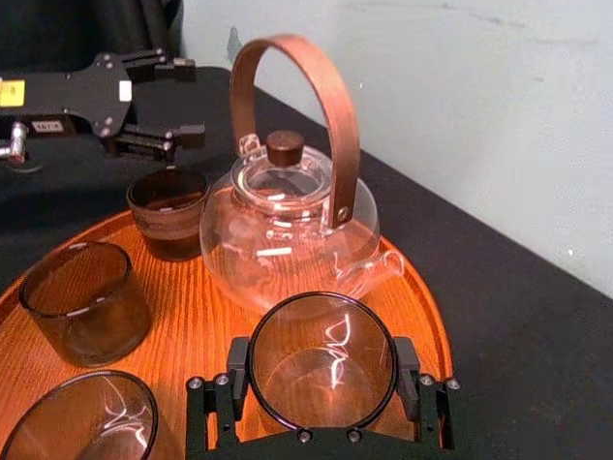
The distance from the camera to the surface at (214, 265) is 28.3 centimetres.
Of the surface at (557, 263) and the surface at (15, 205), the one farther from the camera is the surface at (15, 205).
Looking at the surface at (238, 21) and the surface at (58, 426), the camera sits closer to the surface at (58, 426).
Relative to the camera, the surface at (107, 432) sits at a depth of 22.4 centimetres.
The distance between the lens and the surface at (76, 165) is 46.9 centimetres.
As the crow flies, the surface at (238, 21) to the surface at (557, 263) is 60.8 centimetres.
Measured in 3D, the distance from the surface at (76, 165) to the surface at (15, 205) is 8.8 centimetres.
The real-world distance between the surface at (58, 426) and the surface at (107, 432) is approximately 3.8 centimetres.
